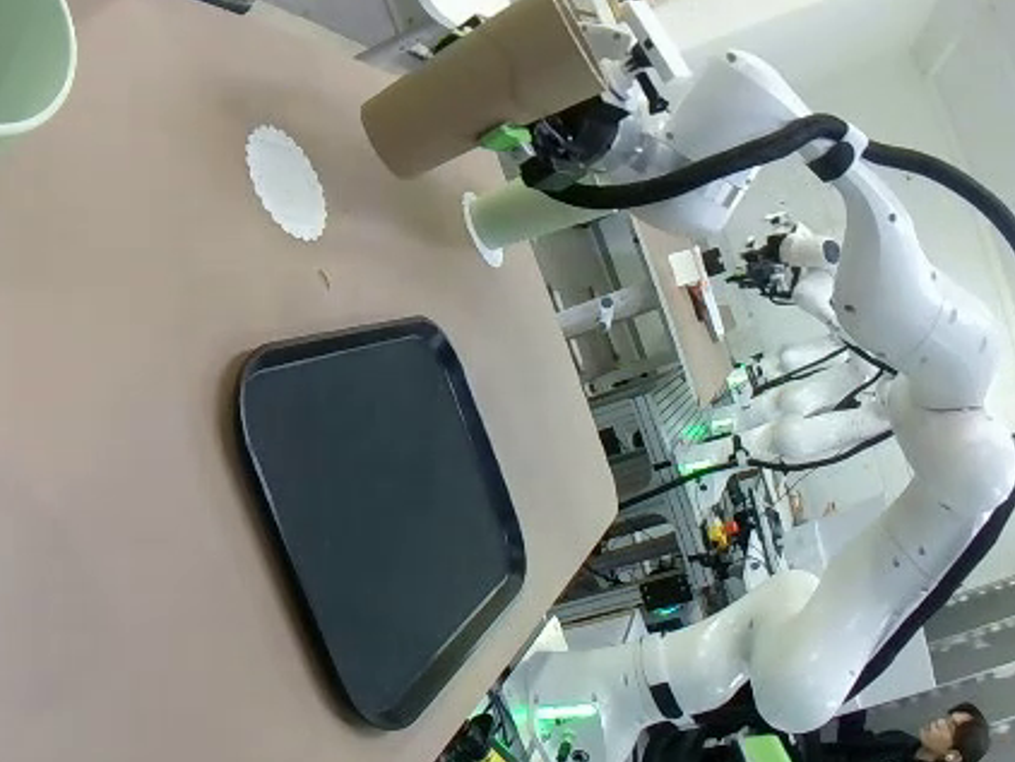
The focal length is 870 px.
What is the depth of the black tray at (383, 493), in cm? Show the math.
Physical size: about 26.4 cm
Opposite edges: (323, 338), (451, 675)
Size in pixels = sqrt((451 - 323)^2 + (675 - 338)^2) = 360 px
Distance from the camera = focal length * physical size / size in pixels = 870 * 26.4 / 360 = 63.8 cm
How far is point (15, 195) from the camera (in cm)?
38.0
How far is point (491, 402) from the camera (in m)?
0.887
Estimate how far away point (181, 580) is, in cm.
42.6
